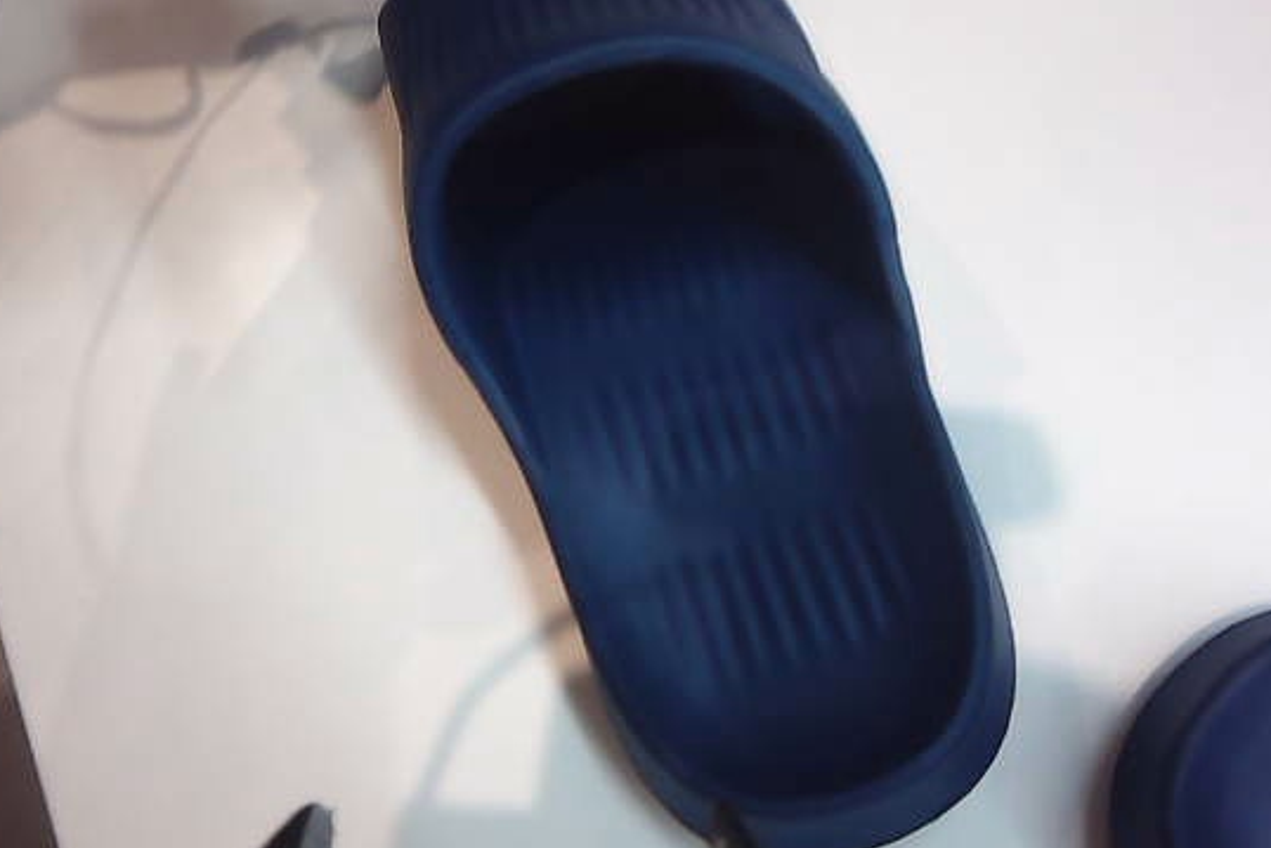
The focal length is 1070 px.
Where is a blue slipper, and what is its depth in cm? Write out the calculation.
Position in the image: (657, 258)
Edge pixels: (511, 440), (899, 265)
Size in the image = sqrt((899 - 511)^2 + (440 - 265)^2) = 426 px
True size ≈ 9.5 cm
Distance from the camera = focal length * true size / size in the image = 1070 * 9.5 / 426 = 23.9 cm
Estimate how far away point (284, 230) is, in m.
0.321
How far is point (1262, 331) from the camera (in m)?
0.241
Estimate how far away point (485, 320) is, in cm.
25.0
